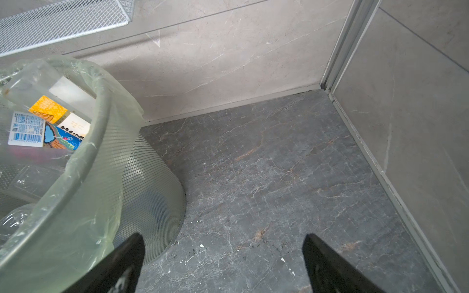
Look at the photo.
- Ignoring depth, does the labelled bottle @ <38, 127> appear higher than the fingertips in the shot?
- yes
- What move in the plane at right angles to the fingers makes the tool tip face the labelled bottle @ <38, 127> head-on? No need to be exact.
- left by 0.26 m, then up by 0.01 m
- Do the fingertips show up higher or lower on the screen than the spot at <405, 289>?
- higher
